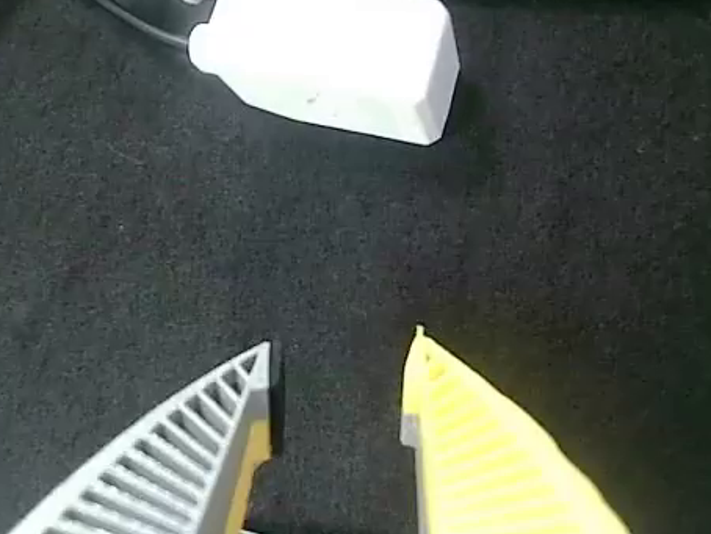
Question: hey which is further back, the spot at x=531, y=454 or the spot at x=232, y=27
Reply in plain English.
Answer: Looks like the spot at x=232, y=27.

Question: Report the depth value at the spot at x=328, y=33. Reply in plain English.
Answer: I'd estimate 0.181 meters.

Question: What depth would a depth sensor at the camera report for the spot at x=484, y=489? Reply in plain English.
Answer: The camera is 0.109 meters from the spot at x=484, y=489.

